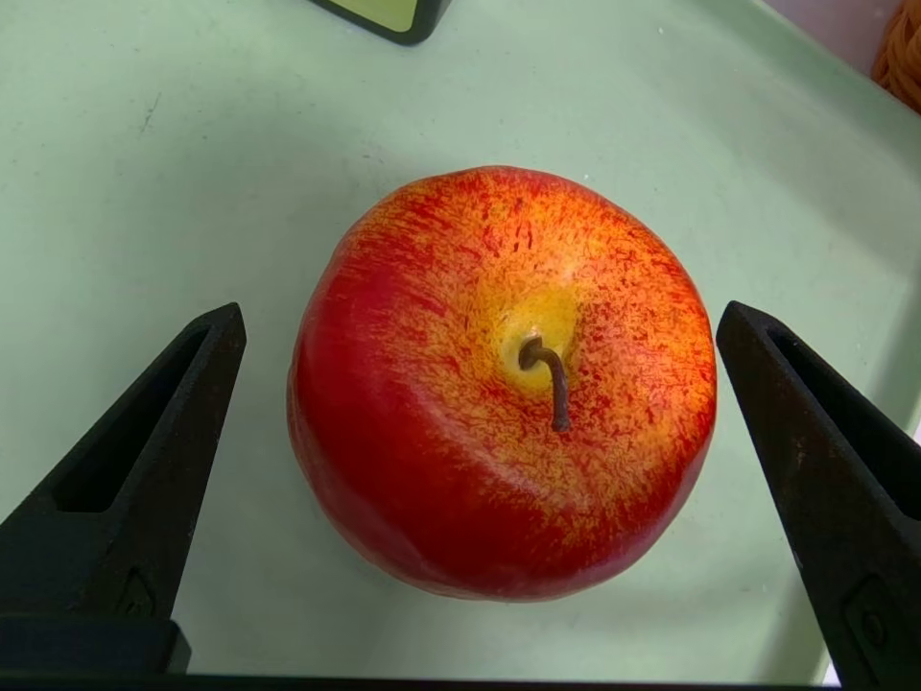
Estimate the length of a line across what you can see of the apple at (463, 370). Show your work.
Actual size ~ 6.8 cm
Edge pixels: (308, 301), (699, 475)
Size in the image = sqrt((699 - 308)**2 + (475 - 301)**2) = 428 px
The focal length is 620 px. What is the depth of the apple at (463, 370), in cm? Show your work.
Depth = focal length * actual size / size in the image = 620 * 6.8 / 428 = 9.9 cm
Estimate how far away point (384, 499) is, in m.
0.091
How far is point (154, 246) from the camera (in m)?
0.153
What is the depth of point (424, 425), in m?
0.088
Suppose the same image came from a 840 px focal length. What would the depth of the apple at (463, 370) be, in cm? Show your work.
Depth = focal length * actual size / size in the image = 840 * 6.8 / 428 = 13.3 cm
